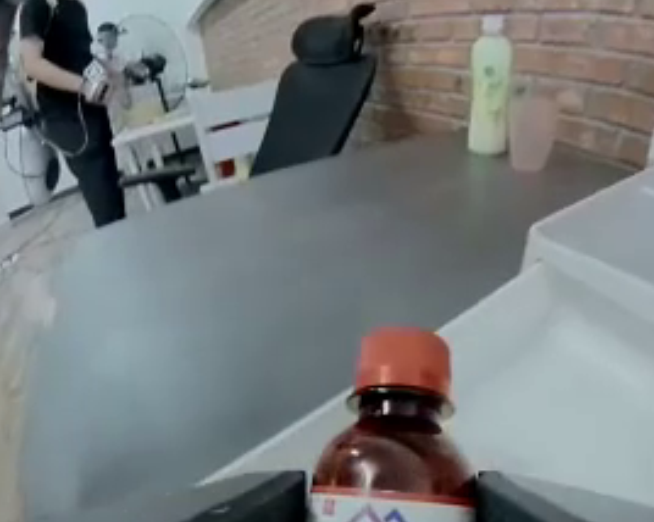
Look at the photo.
What's the distance from my viewpoint to the surface at x=582, y=103?
Options: 1.17 metres | 0.54 metres
0.54 metres
Could you figure out which of the surface at x=623, y=432 and the surface at x=335, y=52 is farther away?
Options: the surface at x=623, y=432 | the surface at x=335, y=52
the surface at x=335, y=52
Judging by depth only, is the surface at x=181, y=232 nearer to the viewer than the surface at x=599, y=254?
Options: No | Yes
No
Which is closest to the camera between the surface at x=240, y=154 and the surface at x=306, y=220?
Options: the surface at x=306, y=220 | the surface at x=240, y=154
the surface at x=306, y=220
The surface at x=335, y=52 from the surface at x=181, y=232, distance?
Options: 0.75 metres | 0.41 metres | 1.37 metres
0.75 metres
Now find how far the surface at x=582, y=103 is from the surface at x=623, y=432.
Options: 0.63 metres | 0.35 metres
0.63 metres
how far between the surface at x=599, y=254 and the surface at x=306, y=220
Options: 0.80 metres | 0.23 metres | 0.35 metres | 0.53 metres
0.35 metres
